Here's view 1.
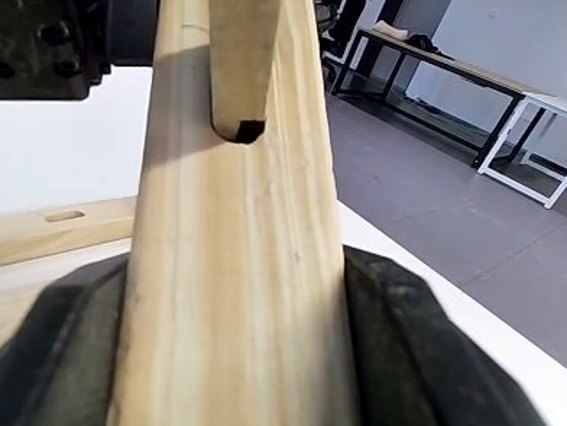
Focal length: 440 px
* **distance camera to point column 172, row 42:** 10.5 centimeters
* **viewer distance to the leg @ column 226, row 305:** 8.0 centimeters
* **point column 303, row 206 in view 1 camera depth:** 9.2 centimeters
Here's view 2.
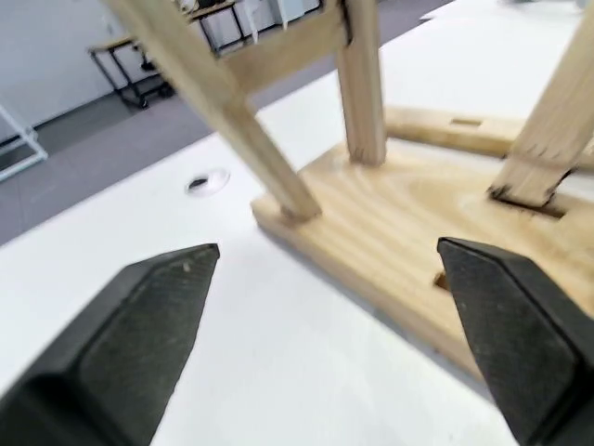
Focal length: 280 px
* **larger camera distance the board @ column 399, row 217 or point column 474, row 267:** the board @ column 399, row 217
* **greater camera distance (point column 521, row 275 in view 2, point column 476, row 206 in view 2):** point column 476, row 206 in view 2
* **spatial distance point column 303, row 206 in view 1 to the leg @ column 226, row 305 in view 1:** 2.6 centimeters
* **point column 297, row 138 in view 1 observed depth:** 10.0 centimeters
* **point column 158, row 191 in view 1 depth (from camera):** 8.8 centimeters
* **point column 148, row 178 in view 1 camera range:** 9.0 centimeters
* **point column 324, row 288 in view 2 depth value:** 21.2 centimeters
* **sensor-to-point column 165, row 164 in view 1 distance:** 9.1 centimeters
